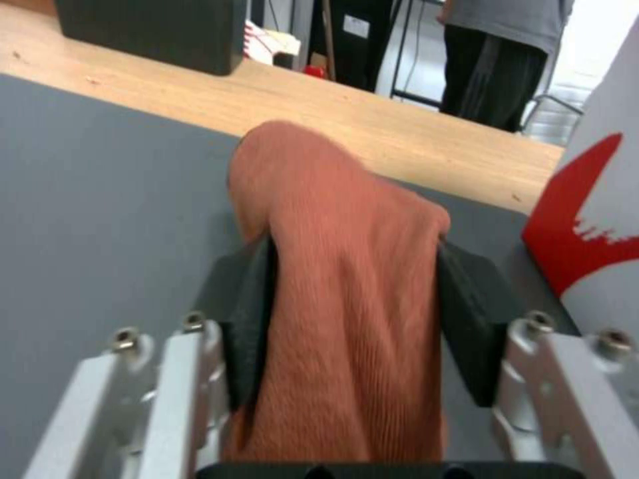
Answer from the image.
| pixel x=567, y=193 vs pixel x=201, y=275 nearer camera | Pixel x=201, y=275 |
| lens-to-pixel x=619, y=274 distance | 213mm |
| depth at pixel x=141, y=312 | 196mm |
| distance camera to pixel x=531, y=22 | 815mm |
